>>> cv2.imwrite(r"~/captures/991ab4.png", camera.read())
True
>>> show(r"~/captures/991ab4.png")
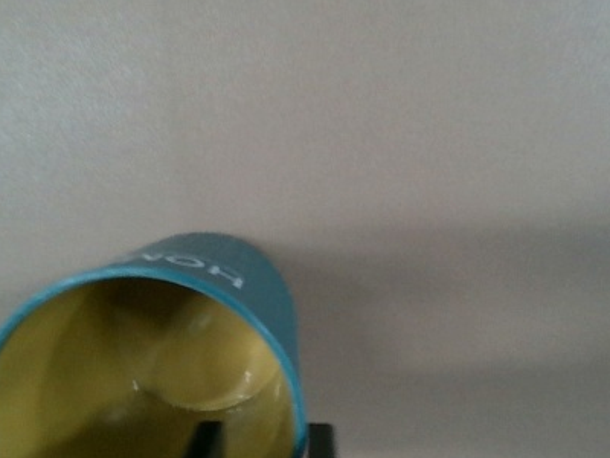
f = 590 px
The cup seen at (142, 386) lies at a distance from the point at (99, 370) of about 1.1 inches.
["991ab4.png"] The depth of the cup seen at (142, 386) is 9.2 inches.
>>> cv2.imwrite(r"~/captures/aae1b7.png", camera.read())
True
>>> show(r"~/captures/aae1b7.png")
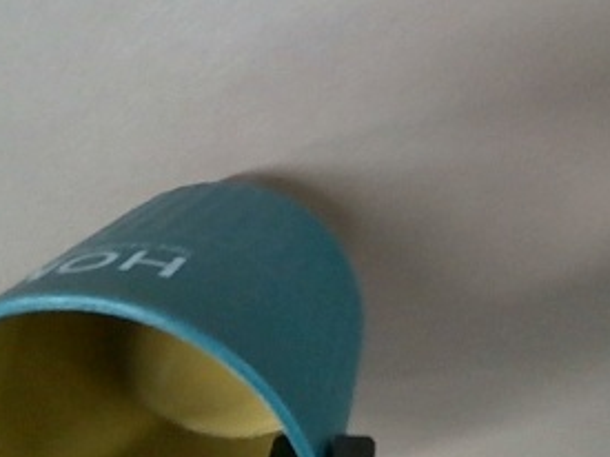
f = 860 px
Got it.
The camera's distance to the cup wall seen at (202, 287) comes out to 6.2 inches.
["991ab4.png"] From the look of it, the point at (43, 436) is 6.5 inches from the camera.
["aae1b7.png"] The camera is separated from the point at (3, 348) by 7.4 inches.
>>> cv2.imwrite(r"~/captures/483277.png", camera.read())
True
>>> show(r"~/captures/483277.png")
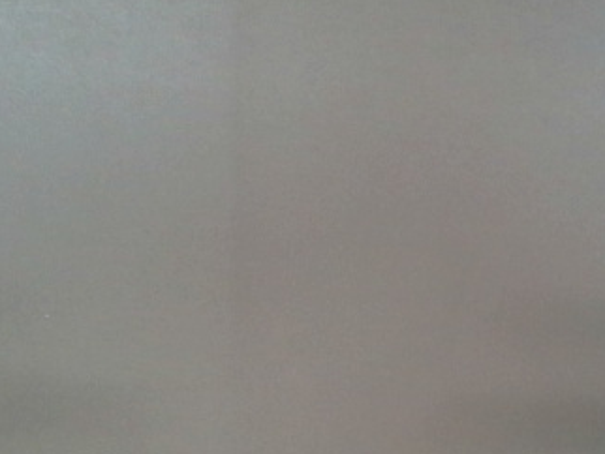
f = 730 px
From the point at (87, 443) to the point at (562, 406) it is 14.7 inches.
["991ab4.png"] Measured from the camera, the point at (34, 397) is 6.5 inches away.
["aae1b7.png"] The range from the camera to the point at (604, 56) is 8.5 inches.
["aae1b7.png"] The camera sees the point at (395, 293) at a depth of 9.9 inches.
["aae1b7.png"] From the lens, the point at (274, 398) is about 5.6 inches away.
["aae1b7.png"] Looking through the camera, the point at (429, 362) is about 10.1 inches away.
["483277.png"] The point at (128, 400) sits 22.4 inches from the camera.
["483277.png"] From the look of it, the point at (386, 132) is 20.7 inches from the camera.
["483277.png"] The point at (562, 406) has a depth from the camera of 21.1 inches.
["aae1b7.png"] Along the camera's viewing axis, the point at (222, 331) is 5.7 inches out.
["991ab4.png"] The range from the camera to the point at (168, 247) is 7.6 inches.
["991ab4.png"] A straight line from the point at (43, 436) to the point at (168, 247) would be 2.6 inches long.
